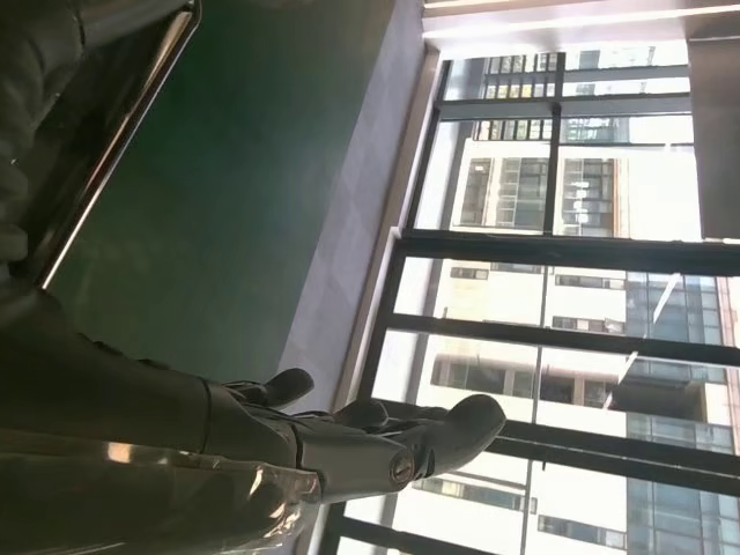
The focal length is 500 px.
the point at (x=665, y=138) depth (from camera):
10.1 feet.
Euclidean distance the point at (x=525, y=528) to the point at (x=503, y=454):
1.2 feet.
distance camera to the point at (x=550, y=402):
8.5 feet.
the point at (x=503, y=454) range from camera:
8.3 feet.
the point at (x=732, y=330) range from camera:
8.1 feet.
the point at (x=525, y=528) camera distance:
7.7 feet.
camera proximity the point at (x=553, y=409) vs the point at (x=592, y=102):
The point at (x=553, y=409).
